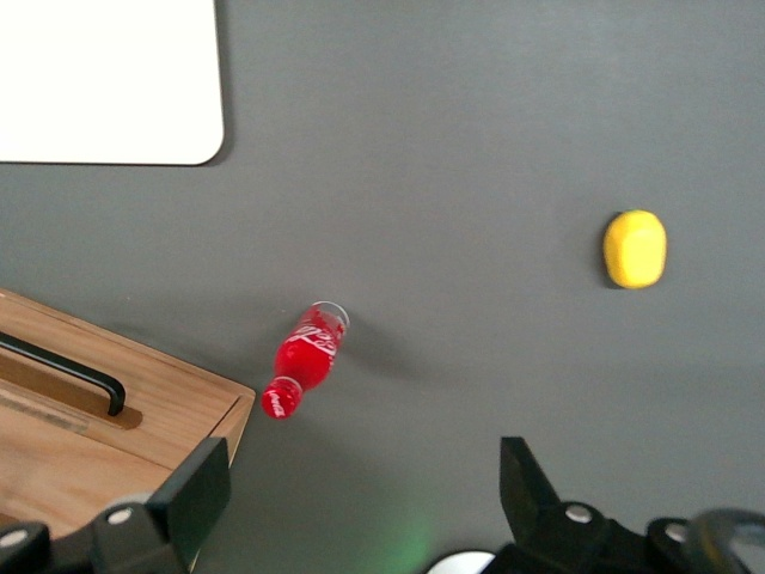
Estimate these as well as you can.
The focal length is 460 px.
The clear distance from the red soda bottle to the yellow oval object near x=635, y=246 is 28 centimeters.
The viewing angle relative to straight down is 16 degrees.
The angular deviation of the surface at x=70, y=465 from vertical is 9 degrees.
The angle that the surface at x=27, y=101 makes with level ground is 1 degree.
